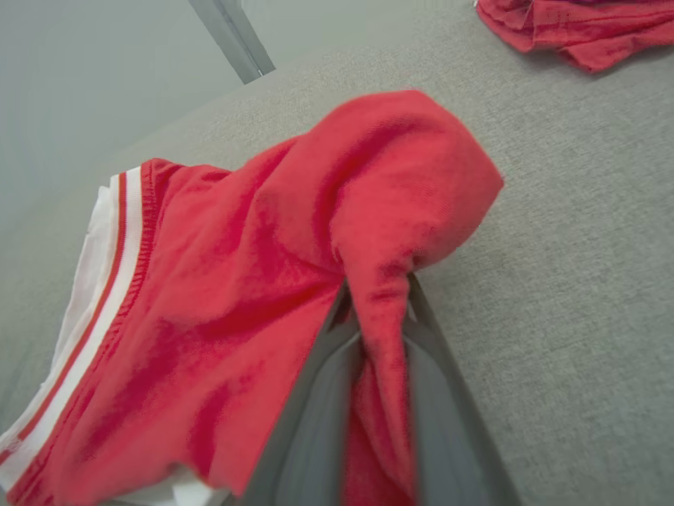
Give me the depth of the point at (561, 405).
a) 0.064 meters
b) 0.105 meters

b)

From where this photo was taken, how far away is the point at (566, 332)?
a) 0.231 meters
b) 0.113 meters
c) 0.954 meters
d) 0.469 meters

b)

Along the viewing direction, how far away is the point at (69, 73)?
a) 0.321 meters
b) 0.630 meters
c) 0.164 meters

b)

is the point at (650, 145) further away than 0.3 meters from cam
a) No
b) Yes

a)

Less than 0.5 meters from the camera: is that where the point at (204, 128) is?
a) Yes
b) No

a)

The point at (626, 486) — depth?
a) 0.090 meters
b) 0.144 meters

a)

